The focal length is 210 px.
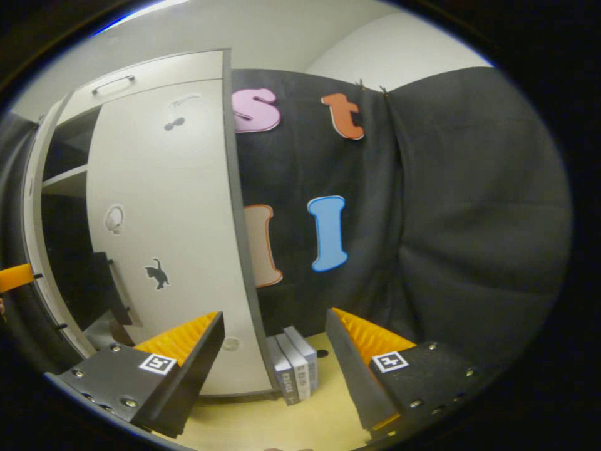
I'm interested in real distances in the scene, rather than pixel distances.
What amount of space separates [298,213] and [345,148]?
343 millimetres

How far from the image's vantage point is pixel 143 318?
225 mm

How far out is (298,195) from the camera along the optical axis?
66.3 centimetres

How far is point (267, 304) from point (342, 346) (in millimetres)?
653

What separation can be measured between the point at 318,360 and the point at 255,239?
0.599m

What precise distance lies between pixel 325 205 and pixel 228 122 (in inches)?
18.83

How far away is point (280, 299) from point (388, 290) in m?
0.565

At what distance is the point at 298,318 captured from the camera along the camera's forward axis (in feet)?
2.490

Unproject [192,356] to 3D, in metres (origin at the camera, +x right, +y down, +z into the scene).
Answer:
(-0.053, 0.077, 0.072)

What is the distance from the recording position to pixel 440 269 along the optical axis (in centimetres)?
64.9

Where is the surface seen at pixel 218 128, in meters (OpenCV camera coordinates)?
(-0.127, -0.179, 0.269)

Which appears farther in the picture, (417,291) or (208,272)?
(417,291)

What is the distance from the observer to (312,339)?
0.786 m

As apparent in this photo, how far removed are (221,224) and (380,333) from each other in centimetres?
25.7

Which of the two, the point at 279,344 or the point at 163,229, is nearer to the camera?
the point at 163,229

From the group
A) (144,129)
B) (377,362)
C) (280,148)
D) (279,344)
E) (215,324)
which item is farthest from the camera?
(280,148)

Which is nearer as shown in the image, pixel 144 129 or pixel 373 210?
pixel 144 129

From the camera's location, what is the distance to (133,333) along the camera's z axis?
0.216 metres

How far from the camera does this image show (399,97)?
0.717 metres

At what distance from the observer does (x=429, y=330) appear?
67.4 centimetres

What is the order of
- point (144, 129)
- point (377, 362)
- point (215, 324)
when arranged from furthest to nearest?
point (144, 129) > point (215, 324) > point (377, 362)

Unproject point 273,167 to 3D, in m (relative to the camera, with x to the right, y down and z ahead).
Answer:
(-0.082, -0.212, 0.618)

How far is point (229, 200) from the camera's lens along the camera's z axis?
0.283 meters
